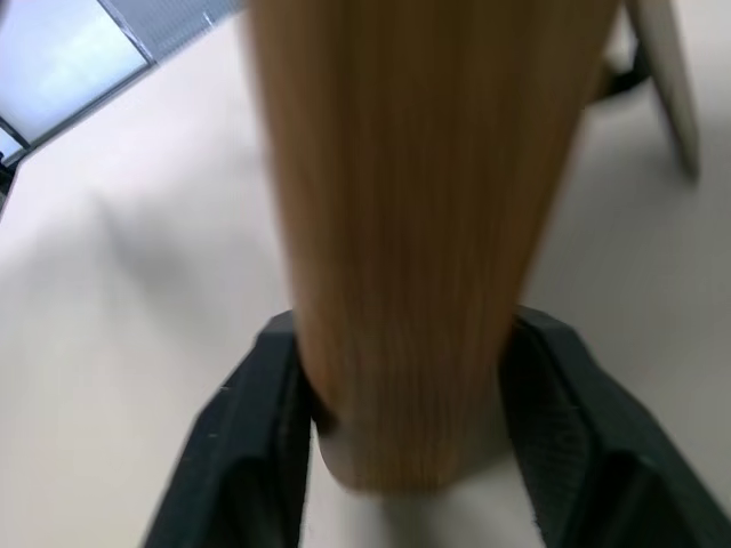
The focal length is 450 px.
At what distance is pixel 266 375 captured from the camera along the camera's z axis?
0.066 metres

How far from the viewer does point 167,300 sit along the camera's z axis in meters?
0.193

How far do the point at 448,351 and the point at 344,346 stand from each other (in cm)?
1.4

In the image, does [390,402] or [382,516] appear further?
[382,516]

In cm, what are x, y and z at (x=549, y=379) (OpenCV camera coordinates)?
(2.8, 1.6, 6.7)

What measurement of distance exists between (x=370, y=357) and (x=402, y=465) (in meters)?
0.033

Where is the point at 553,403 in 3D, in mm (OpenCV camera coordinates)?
(28, 19, 66)

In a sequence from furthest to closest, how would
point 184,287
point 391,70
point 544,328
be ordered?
point 184,287
point 544,328
point 391,70

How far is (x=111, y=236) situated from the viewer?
261mm

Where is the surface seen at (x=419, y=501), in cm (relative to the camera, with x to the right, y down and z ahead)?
(1.3, 4.8, 9.4)

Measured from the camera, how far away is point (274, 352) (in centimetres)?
7.0

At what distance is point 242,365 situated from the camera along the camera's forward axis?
2.68 inches

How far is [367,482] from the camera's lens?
90 millimetres

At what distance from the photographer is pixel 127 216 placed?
27.0cm

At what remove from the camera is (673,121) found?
11.5 cm

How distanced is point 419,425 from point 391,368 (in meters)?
0.016

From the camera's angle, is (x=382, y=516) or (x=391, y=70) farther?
(x=382, y=516)

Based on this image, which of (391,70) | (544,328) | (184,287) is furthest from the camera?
(184,287)

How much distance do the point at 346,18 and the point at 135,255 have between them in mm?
220

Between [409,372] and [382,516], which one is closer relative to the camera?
[409,372]

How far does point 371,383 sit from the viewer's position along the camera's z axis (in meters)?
0.066
